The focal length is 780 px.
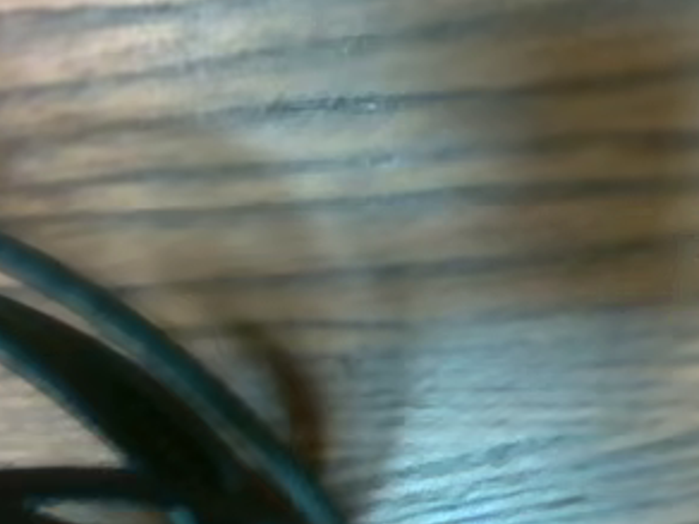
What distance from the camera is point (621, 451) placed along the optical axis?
10.7cm

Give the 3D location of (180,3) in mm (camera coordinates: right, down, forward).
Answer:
(-20, -32, 101)

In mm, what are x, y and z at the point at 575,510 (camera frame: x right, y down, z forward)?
(34, 38, 112)

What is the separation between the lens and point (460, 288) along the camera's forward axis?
10.5cm

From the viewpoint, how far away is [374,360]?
0.111 metres

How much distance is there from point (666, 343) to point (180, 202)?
0.069 m

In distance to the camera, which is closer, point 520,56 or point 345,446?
point 520,56

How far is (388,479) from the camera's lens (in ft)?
0.381

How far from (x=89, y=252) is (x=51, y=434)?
0.104 feet

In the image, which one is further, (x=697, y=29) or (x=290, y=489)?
(x=290, y=489)

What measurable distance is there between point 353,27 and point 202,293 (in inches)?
1.65

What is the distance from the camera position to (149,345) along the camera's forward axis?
11.5 cm

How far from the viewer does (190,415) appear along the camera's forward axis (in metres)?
0.116

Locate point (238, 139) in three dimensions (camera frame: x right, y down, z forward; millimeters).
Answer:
(-14, -16, 105)

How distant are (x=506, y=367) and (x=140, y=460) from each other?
0.054m

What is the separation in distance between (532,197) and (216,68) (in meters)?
0.043

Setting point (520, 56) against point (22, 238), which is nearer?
point (520, 56)

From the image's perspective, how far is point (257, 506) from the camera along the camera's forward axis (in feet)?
0.383

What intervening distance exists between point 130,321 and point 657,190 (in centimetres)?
7.5

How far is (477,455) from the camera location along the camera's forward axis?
11.2 cm

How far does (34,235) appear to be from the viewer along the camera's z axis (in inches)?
4.53
